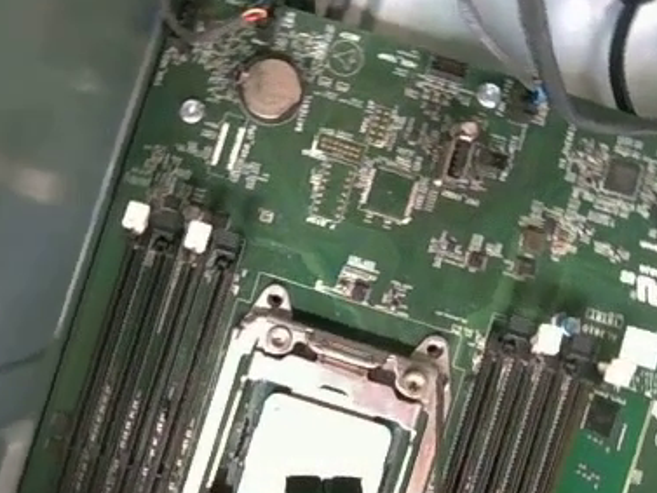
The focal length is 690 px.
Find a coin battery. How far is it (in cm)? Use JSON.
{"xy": [272, 84], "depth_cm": 23.0}
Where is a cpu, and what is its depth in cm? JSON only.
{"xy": [314, 445], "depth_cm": 22.2}
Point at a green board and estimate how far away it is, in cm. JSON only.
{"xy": [427, 182], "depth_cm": 23.4}
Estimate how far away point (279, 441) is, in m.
0.223
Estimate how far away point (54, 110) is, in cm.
17.2
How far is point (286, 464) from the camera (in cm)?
22.2
